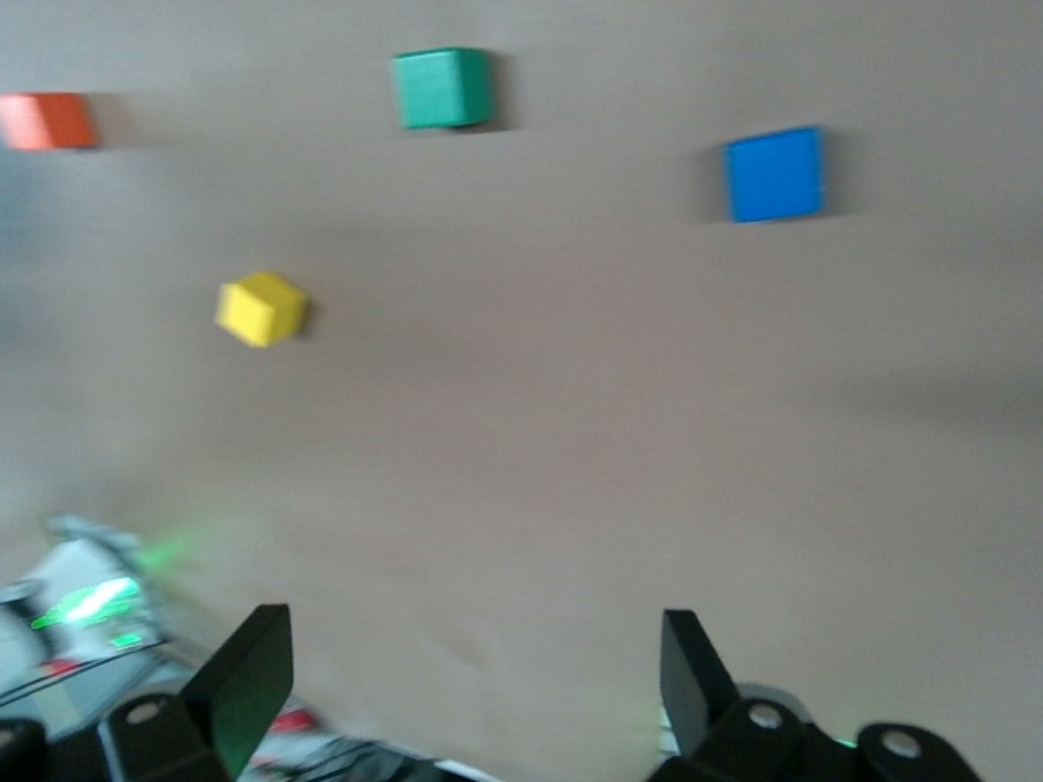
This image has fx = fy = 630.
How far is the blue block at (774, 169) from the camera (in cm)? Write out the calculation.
True span ≈ 5.2 cm
Edges: (772, 133), (778, 221)
Span in pixels = sqrt((778 - 772)^2 + (221 - 133)^2) = 88 px
Depth = focal length * true span / span in pixels = 630 * 5.2 / 88 = 37.2 cm
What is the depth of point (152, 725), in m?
0.10
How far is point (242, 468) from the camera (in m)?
0.79
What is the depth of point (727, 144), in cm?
42.7
